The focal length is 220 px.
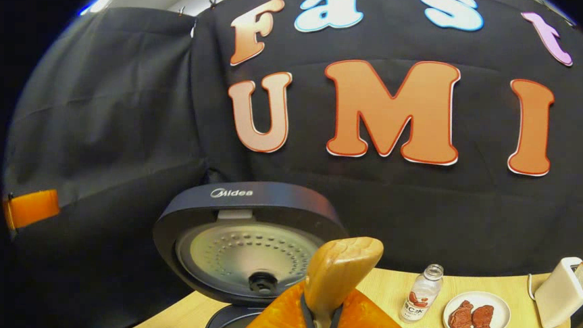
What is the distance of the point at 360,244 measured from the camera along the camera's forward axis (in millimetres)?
95

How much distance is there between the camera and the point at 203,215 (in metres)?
0.162

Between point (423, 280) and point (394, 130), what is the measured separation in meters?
0.411

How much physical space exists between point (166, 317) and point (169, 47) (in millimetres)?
1206

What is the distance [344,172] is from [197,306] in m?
0.616

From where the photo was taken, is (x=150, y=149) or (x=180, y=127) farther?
(x=180, y=127)

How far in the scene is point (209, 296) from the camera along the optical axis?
242 mm

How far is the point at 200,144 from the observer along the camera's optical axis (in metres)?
0.947

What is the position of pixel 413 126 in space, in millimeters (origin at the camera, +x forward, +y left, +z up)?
(484, -308, 116)

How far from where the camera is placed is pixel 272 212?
0.542 feet

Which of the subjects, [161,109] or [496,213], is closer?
[496,213]

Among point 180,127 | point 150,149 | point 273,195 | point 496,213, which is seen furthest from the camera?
point 180,127

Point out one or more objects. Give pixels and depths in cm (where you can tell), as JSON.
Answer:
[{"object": "white plate", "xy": [496, 325]}, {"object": "lid", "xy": [250, 241], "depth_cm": 19.8}, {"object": "wooden spoon", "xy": [342, 268], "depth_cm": 8.6}, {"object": "white toaster", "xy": [565, 291]}, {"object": "small bottle", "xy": [422, 291], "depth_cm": 28.7}]

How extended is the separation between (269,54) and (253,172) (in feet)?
1.669

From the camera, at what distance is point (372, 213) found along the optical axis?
1.948ft

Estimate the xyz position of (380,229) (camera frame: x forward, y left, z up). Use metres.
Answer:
(0.588, -0.268, -0.224)

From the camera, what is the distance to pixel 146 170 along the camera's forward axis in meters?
0.708

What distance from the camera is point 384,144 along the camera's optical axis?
1.754ft
